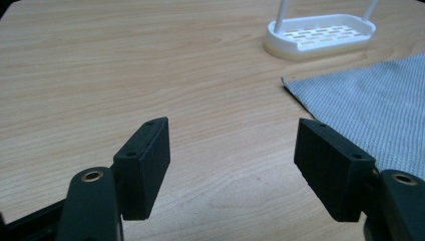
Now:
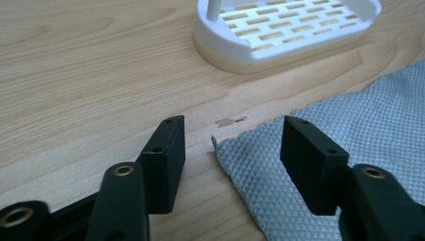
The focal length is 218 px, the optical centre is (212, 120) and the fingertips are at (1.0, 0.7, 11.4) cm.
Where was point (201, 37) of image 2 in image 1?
[269, 42]
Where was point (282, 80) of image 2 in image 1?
[315, 64]
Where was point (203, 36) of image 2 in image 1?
[271, 41]
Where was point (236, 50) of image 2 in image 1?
[289, 46]
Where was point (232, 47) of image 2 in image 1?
[287, 44]
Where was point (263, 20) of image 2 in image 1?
[302, 36]
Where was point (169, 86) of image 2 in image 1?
[254, 64]
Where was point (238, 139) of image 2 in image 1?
[293, 82]
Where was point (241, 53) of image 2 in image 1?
[292, 47]
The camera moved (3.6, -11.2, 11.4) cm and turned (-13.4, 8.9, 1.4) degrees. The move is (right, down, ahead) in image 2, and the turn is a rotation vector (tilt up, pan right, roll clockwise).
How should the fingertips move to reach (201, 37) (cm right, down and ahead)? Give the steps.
Same point in image 1: (269, 42)
Lens distortion: small
Corrected for the turn = (269, 42) rotated by (13.4, -8.9, -1.4) degrees = (236, -20)
Parallax in y = -20 - 37 = -57 px
Pixels from centre = -20 - 120 = -140 px
Depth = (focal length × move down - pixels from centre × move ahead) / parallax = (218 × (-11.2) - (-140) × 11.4) / (-57) = (-2441.6 - (-1596)) / (-57) = -845.6 / (-57) = 14.8 cm
Right of the camera = (x - centre x) × depth / focal length = (201 - 212) × 14.8 / 218 = -0.7 cm
Down from the camera = (y - centre y) × depth / focal length = (37 - 120) × 14.8 / 218 = -5.6 cm
From the fingertips = (right, down, depth) - fingertips = (-0.7, -5.6, 14.8) - (1.0, 0.7, 11.4) = (-1.7, -6.3, 3.4) cm
Would closing now pinch that exact spot? no
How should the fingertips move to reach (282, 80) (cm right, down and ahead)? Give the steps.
Same point in image 1: (315, 64)
Lens distortion: small
Corrected for the turn = (315, 64) rotated by (13.4, -8.9, -1.4) degrees = (281, 8)
Parallax in y = 8 - 80 = -72 px
Pixels from centre = 8 - 120 = -112 px
Depth = (focal length × move down - pixels from centre × move ahead) / parallax = (218 × (-11.2) - (-112) × 11.4) / (-72) = (-2441.6 - (-1276.8)) / (-72) = -1164.8 / (-72) = 16.2 cm
Right of the camera = (x - centre x) × depth / focal length = (282 - 212) × 16.2 / 218 = 5.2 cm
Down from the camera = (y - centre y) × depth / focal length = (80 - 120) × 16.2 / 218 = -3.0 cm
From the fingertips = (right, down, depth) - fingertips = (5.2, -3.0, 16.2) - (1.0, 0.7, 11.4) = (4.2, -3.7, 4.8) cm
Would closing now pinch that exact spot? no
